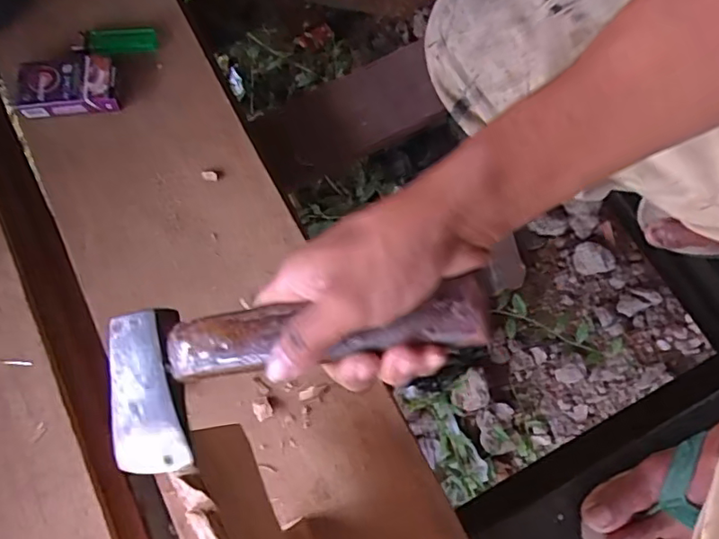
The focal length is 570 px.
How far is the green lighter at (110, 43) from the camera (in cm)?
56.3
